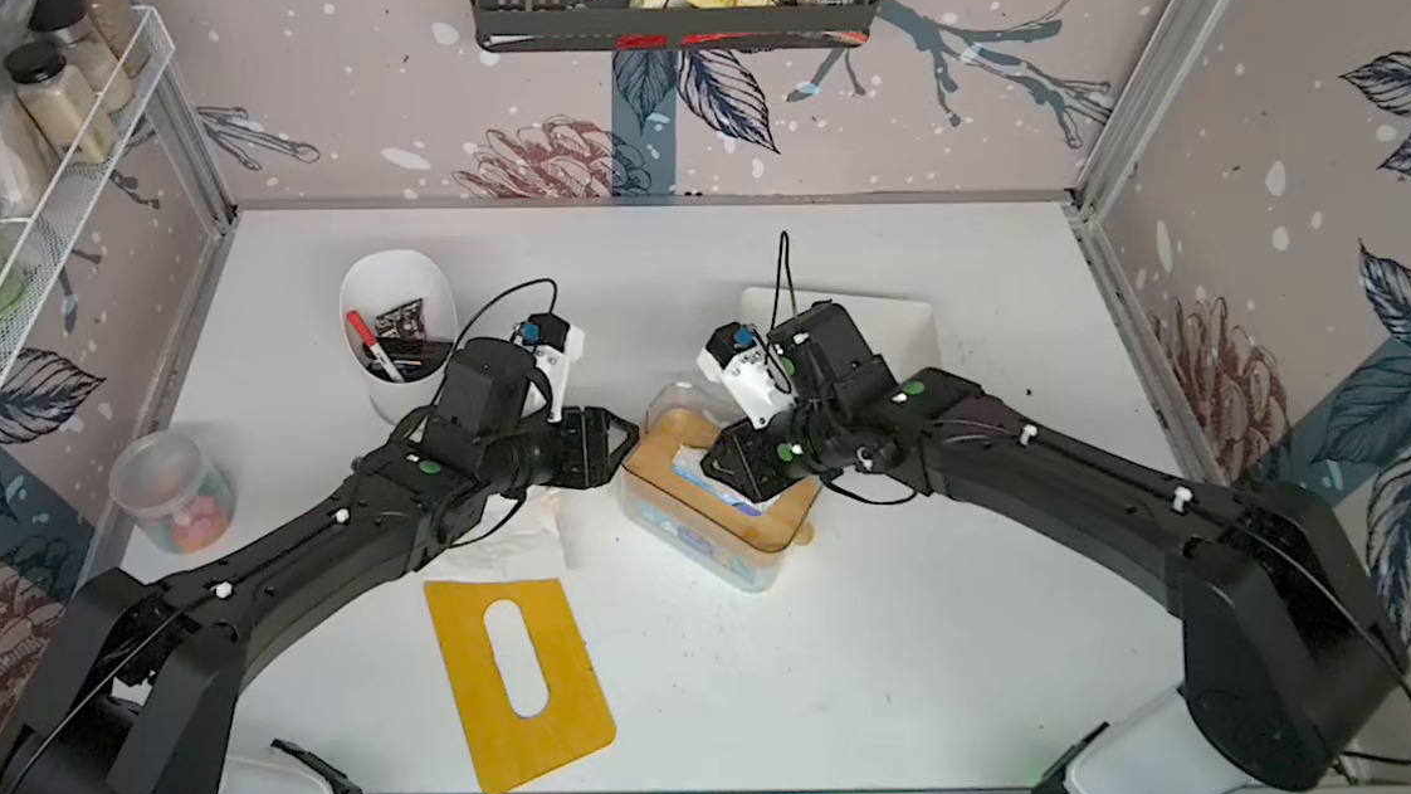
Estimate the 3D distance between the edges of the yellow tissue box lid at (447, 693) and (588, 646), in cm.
13.3
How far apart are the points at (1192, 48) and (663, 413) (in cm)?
74.9
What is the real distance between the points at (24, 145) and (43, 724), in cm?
49.4
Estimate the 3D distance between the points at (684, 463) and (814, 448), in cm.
20.0
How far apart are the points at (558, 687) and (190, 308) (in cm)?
69.7
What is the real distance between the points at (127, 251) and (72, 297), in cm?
12.7
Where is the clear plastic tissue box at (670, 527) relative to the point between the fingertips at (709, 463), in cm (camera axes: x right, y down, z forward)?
-3.5, 7.0, 3.3
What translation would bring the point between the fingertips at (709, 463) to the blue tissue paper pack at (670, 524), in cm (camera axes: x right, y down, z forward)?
-3.5, 6.5, 2.9
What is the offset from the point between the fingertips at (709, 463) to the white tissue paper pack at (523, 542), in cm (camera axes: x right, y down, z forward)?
-17.5, 7.1, -1.4
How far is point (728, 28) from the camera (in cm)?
91.2
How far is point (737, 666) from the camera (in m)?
0.851
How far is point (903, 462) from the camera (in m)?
0.634
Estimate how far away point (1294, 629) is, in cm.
44.7
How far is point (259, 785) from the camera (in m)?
0.555
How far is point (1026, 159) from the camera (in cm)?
124.6
